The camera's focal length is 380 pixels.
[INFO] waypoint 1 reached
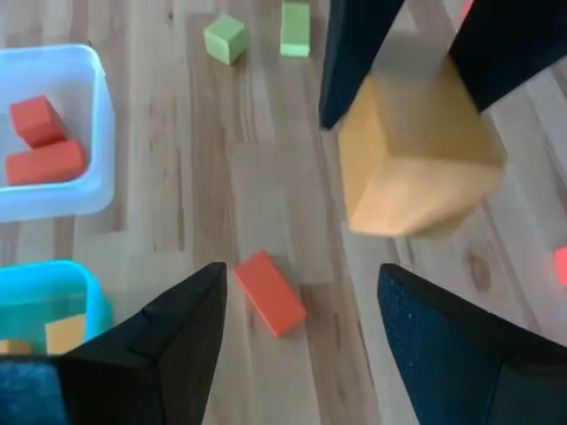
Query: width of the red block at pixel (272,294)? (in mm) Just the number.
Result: 33
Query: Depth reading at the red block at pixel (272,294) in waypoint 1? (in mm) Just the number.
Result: 288
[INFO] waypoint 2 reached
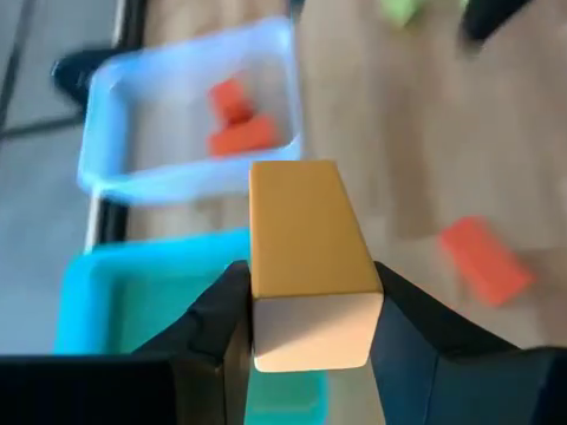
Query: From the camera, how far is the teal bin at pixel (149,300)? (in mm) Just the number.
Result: 328
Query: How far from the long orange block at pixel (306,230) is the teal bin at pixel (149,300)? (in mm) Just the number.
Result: 263
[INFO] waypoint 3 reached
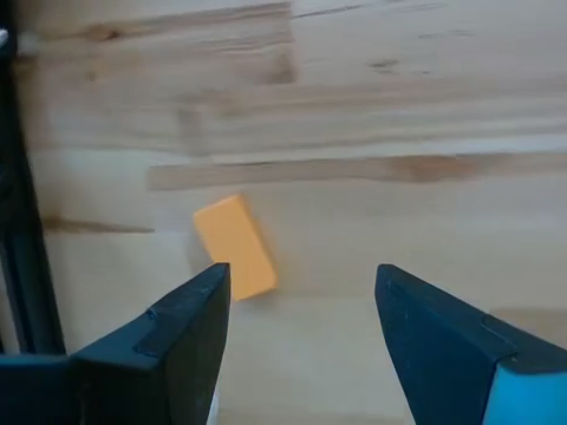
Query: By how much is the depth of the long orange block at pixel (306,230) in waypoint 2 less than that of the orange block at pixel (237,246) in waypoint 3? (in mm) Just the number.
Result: 139
